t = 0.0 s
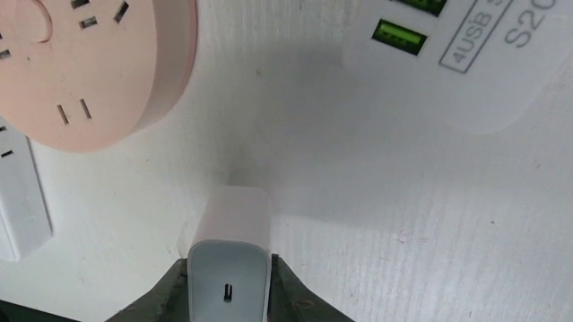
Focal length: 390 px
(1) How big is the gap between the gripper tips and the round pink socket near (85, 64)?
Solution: 9.0 cm.
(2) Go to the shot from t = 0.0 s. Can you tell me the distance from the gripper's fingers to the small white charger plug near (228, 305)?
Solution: 2.2 cm.
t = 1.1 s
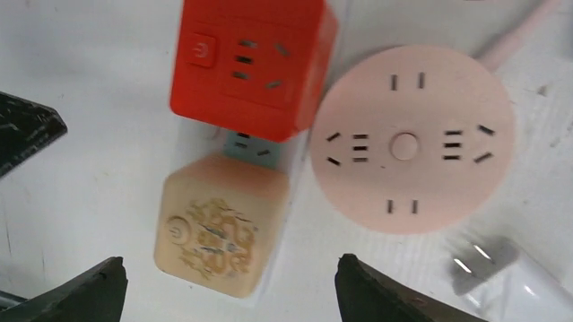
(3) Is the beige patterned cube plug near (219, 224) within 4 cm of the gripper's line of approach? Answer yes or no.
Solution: Yes.
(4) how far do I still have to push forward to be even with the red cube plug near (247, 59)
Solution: 6.9 cm.
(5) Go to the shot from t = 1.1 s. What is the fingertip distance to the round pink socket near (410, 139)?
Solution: 12.0 cm.
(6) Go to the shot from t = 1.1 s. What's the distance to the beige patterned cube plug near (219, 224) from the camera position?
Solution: 18.4 cm.
